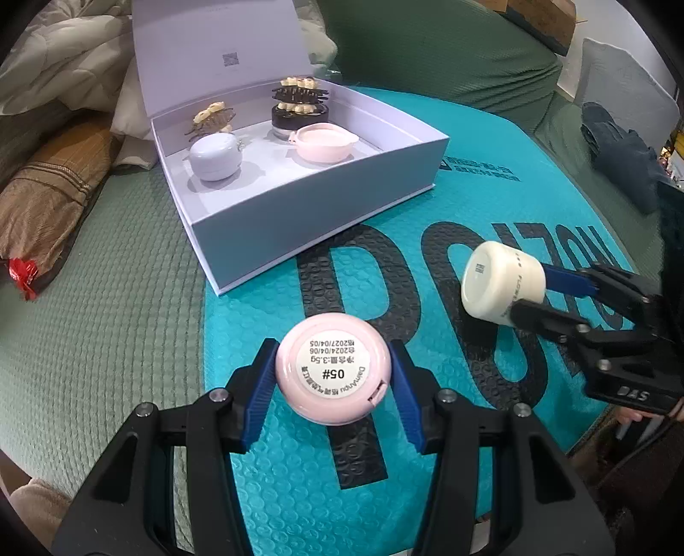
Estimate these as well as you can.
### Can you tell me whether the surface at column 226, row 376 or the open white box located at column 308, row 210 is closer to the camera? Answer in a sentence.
The surface at column 226, row 376 is in front.

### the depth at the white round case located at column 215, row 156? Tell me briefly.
Approximately 7.4 inches.

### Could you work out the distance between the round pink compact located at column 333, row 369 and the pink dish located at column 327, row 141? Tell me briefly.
~8.7 inches

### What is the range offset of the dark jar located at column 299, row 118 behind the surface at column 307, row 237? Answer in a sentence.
It's 2.6 inches farther away.

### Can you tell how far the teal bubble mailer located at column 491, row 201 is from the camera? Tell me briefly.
Roughly 10.1 inches from the viewpoint.

